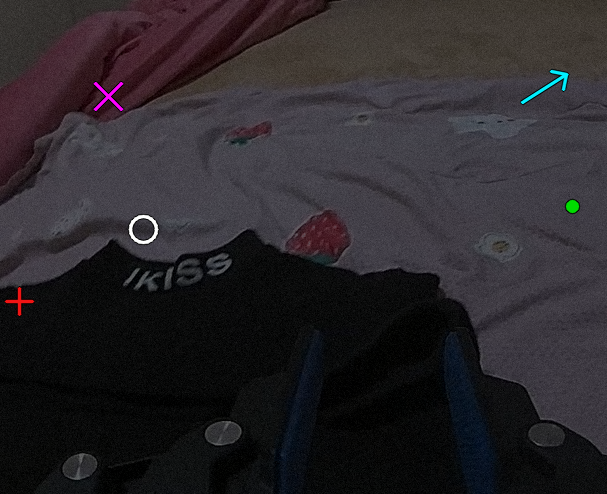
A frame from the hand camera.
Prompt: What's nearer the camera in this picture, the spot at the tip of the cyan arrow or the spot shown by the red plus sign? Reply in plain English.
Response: The spot shown by the red plus sign is closest.

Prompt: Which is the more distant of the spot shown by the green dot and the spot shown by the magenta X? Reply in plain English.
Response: The more distant is the spot shown by the magenta X.

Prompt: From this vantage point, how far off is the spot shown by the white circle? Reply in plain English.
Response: It's 440 millimetres away.

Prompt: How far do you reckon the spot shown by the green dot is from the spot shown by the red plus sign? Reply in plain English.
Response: Somewhere around 480 millimetres.

